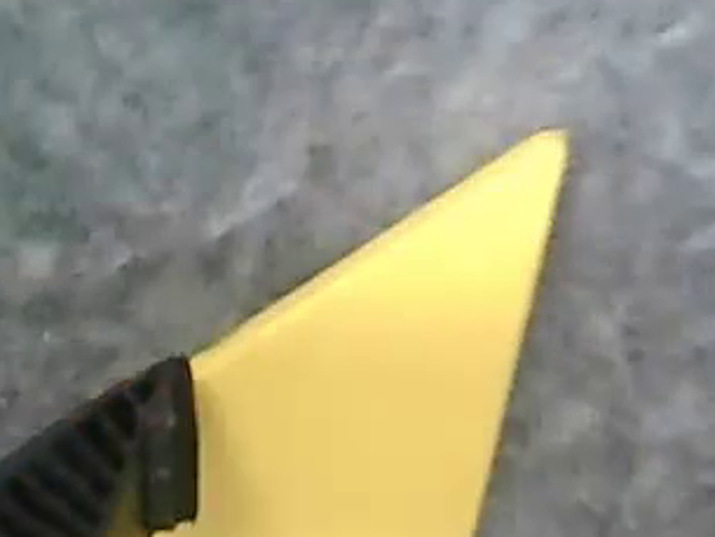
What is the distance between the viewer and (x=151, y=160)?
12.6 cm

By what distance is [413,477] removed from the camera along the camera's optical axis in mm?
129

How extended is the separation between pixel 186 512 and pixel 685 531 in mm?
65

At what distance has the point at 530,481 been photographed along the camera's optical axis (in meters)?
0.138

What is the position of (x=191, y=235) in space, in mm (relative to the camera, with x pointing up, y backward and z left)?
(4, -128, 20)

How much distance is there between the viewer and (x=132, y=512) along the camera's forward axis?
107mm

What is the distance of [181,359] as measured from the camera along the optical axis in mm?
124

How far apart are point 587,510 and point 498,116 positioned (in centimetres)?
5.2

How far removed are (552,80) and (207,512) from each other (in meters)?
0.067

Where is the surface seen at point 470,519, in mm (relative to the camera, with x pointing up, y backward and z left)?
(-30, -131, -14)

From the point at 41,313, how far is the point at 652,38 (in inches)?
3.17

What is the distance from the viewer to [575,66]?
0.125 metres

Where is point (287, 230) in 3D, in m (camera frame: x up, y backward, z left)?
(0.005, -0.129, 0.009)

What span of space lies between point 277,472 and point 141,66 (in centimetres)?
5.2

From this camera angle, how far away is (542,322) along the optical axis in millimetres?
133

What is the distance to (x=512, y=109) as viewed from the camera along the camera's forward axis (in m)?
0.126

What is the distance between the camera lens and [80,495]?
0.102 metres

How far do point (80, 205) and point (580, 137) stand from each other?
2.39 inches
